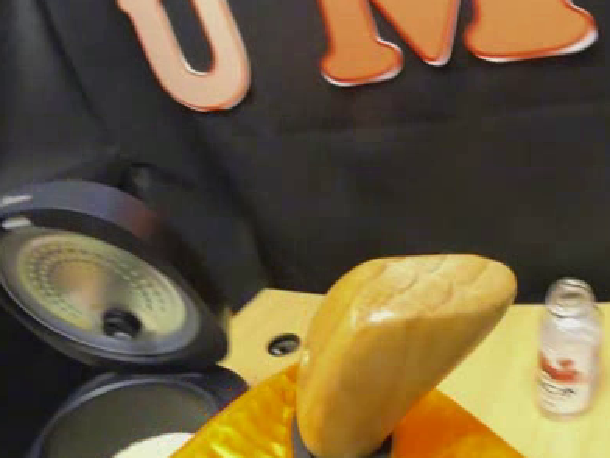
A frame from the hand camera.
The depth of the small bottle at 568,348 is 0.405m.
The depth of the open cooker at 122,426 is 0.495m.
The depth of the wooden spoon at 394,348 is 0.086m.
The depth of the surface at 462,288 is 0.087m.
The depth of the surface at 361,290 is 0.090m.
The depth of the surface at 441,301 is 0.085m.
